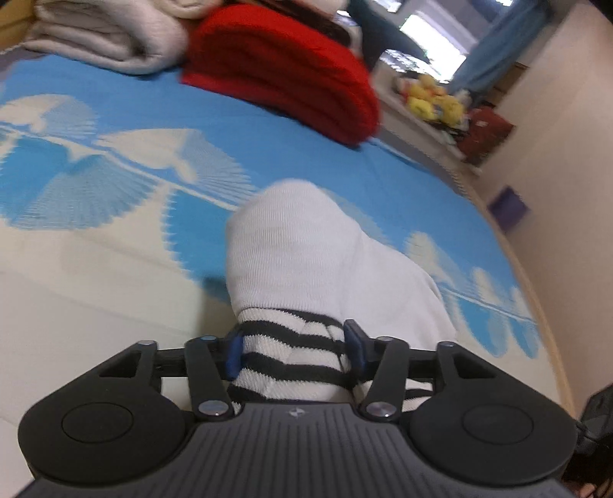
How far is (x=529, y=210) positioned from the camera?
47.44 inches

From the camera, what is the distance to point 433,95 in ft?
3.987

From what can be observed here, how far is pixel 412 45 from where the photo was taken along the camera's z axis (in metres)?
0.658

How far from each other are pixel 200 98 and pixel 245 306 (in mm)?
606

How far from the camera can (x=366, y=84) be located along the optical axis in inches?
25.34

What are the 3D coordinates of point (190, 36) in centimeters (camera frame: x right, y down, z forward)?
(-27.6, -54.9, 51.5)

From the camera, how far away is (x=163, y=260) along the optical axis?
0.287 metres

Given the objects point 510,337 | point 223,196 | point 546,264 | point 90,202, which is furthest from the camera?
point 546,264

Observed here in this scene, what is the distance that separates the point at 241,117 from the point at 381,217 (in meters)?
0.387

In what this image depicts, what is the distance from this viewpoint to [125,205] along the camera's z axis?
0.980 feet

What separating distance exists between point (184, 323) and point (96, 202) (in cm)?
18.9

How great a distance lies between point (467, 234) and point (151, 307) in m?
0.963

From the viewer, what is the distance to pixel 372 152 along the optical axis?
0.864 meters

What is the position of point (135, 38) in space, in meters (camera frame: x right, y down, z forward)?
(-0.388, -0.511, 0.434)

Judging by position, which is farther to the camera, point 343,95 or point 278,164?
point 343,95

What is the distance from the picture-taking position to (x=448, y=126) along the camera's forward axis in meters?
1.283

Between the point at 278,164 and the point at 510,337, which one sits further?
the point at 510,337

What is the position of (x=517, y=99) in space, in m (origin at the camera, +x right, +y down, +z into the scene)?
(1.269, -0.920, 1.122)

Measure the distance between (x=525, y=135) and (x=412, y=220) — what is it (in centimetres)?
121.7

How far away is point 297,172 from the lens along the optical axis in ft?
1.790

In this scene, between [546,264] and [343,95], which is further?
[546,264]

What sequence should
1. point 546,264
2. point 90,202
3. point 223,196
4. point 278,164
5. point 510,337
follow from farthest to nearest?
point 546,264
point 510,337
point 278,164
point 223,196
point 90,202

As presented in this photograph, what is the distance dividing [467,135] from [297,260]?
1.636 meters
